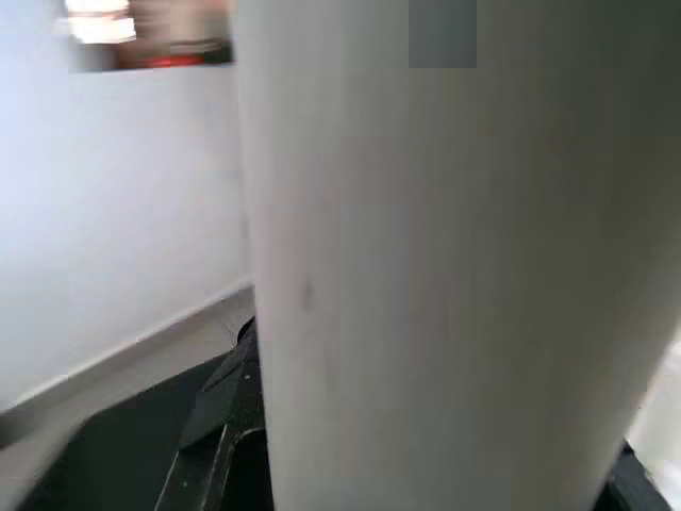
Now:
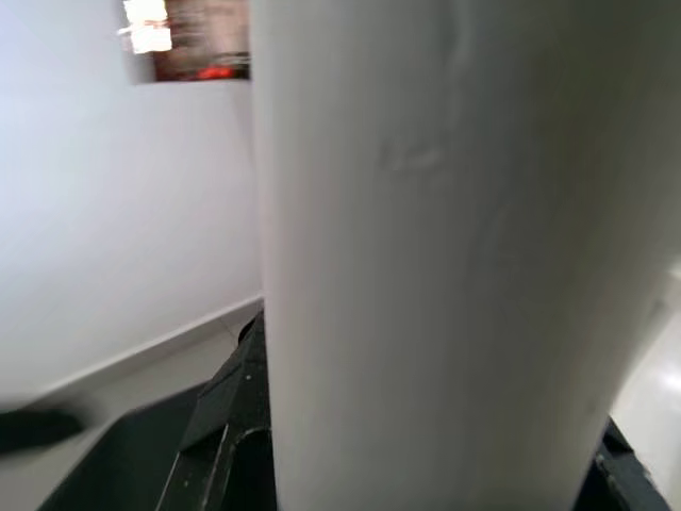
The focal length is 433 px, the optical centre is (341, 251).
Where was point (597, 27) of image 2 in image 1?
out of view
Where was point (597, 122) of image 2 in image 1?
out of view
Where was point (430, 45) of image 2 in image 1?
out of view
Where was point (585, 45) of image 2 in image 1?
out of view
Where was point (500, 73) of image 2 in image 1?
out of view
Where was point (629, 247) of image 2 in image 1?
out of view
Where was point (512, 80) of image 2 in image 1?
out of view
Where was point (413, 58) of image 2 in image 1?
out of view
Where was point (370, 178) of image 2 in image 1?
out of view
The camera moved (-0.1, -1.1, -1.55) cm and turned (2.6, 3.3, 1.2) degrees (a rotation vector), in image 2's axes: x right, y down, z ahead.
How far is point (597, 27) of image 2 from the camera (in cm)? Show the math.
Same point in image 1: out of view, so can't triangulate
Depth ≈ 4.0 cm
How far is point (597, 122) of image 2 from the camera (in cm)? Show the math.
Same point in image 1: out of view, so can't triangulate
Depth ≈ 4.3 cm
